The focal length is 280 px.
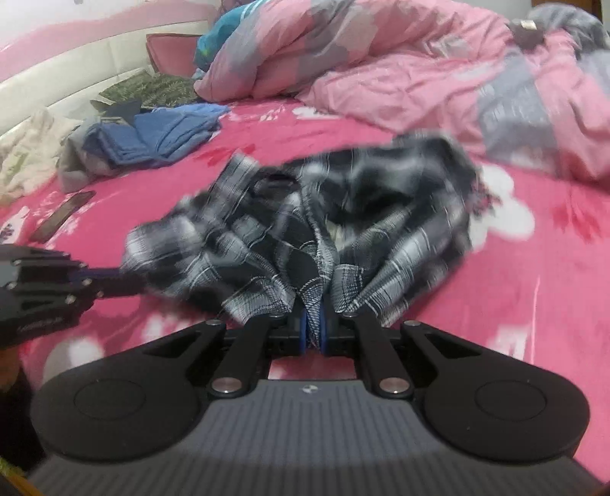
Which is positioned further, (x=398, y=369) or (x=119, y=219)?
(x=119, y=219)

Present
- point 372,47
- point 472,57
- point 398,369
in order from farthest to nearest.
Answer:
1. point 372,47
2. point 472,57
3. point 398,369

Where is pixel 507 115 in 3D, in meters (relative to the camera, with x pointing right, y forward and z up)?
(0.331, 0.357, 0.212)

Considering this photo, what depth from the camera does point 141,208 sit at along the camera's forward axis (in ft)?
1.29

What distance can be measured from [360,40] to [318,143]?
0.36 m

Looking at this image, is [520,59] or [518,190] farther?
[520,59]

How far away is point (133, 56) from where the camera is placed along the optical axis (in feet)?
2.98

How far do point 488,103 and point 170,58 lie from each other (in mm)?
1298

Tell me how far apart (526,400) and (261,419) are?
6.1 cm

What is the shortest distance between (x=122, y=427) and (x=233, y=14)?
1014 millimetres

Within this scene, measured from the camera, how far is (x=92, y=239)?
341 millimetres

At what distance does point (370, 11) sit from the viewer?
1.699ft

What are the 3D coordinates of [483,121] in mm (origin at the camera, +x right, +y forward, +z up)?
(294, 387, 205)

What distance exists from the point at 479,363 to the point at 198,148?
0.63m

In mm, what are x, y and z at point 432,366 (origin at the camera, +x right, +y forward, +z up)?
(32, 64, -32)

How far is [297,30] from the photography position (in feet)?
1.91

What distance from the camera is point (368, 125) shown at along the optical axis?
546 millimetres

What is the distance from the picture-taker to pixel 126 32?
33.02 inches

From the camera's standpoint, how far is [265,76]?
72.3 cm

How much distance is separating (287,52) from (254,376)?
0.80m

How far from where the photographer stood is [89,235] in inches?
13.87

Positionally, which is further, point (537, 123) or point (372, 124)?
point (372, 124)

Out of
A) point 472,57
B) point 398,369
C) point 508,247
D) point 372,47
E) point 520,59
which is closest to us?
point 398,369
